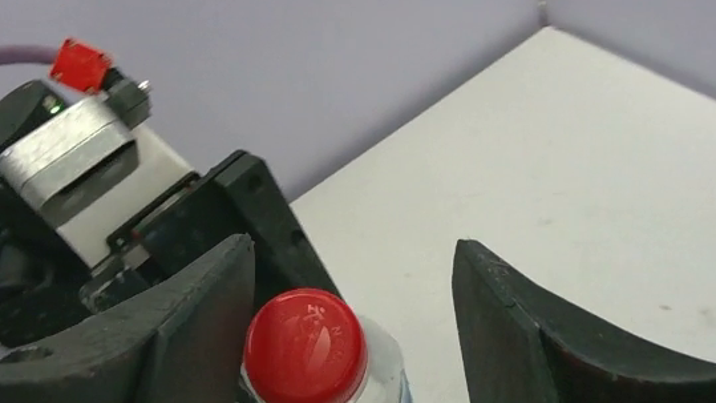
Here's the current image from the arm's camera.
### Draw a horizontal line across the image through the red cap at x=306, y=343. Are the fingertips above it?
yes

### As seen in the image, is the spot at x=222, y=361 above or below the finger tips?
below

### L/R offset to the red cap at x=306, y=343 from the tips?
left: 1.2 centimeters

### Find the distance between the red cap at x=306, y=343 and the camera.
15.0 centimeters

